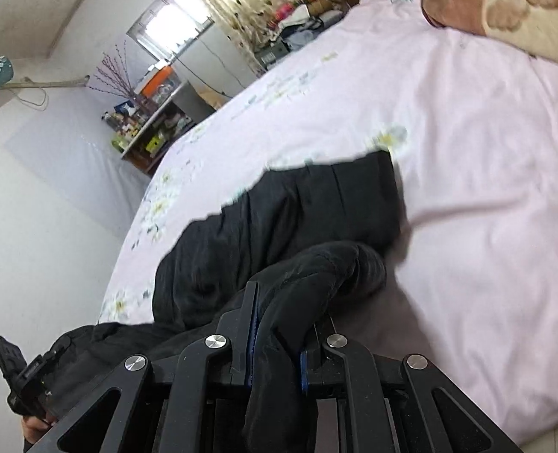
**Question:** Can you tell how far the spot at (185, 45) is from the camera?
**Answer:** 1.56 m.

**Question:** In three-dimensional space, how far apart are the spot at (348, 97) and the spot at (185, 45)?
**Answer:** 1.74 m.

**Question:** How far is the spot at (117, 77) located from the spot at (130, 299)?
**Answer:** 1.90 m.

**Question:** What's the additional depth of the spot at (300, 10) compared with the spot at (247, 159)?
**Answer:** 0.54 m.

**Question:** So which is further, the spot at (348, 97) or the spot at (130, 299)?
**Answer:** The spot at (130, 299).

